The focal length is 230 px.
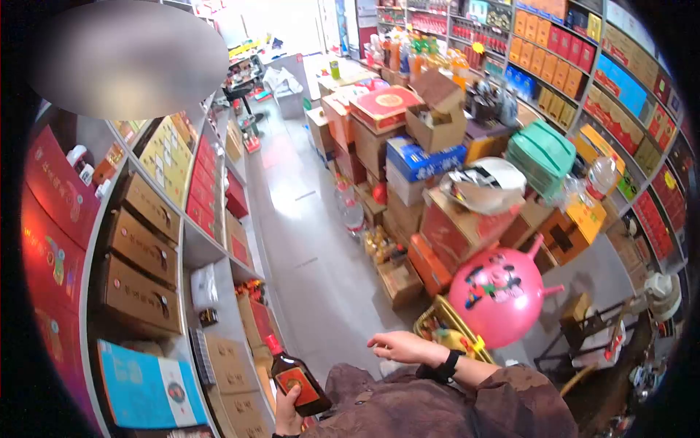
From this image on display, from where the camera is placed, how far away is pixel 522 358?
1.114 m

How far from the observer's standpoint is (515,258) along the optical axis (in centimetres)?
67.2

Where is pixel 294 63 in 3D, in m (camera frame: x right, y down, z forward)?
(-0.897, -2.082, 2.360)

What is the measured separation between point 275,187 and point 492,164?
80.15 inches

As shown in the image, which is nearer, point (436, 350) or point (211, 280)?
point (436, 350)

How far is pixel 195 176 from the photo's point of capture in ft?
3.050

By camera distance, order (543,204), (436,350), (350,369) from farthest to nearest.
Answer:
(543,204), (350,369), (436,350)

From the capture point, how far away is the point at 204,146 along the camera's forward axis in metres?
1.158

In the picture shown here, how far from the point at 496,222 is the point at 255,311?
1.227 meters

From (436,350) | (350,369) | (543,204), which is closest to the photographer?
(436,350)

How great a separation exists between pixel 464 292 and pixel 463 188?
0.365m

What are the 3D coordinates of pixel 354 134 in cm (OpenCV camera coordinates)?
(-4.0, -46.4, 116.6)

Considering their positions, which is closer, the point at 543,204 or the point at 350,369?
the point at 350,369

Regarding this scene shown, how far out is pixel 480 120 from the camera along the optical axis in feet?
2.970

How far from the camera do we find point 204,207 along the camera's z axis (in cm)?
93.7

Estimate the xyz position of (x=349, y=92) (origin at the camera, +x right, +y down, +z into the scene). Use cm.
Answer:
(-7.5, -73.1, 114.4)

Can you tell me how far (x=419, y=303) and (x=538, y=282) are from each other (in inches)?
32.03

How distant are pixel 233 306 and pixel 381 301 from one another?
95.4 cm

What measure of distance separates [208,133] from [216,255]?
102.2 cm

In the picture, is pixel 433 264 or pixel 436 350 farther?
pixel 433 264

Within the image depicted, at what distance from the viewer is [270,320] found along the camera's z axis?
3.827 ft

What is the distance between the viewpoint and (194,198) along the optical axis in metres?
0.863

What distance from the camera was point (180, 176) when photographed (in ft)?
2.430
